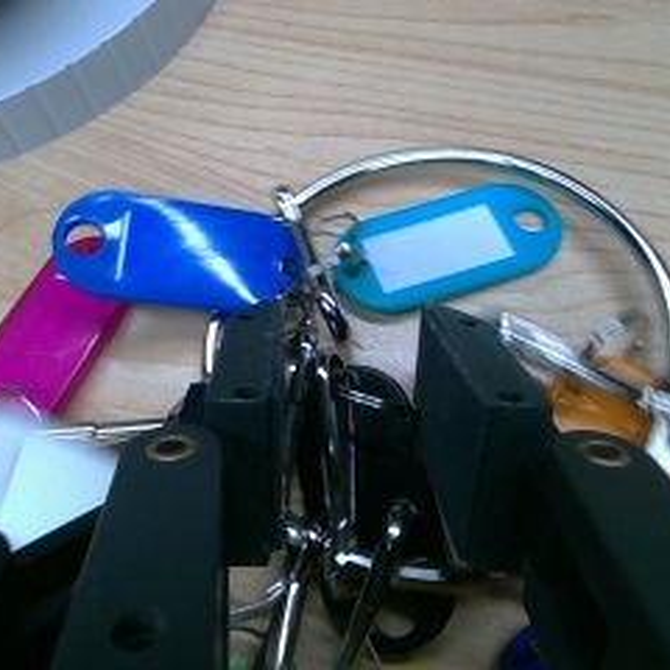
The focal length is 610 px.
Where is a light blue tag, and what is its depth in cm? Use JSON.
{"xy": [428, 252], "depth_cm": 12.4}
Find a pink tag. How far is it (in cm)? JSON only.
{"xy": [46, 341], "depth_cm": 12.1}
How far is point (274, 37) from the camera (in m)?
0.16
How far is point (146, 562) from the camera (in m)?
0.05
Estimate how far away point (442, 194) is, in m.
0.13
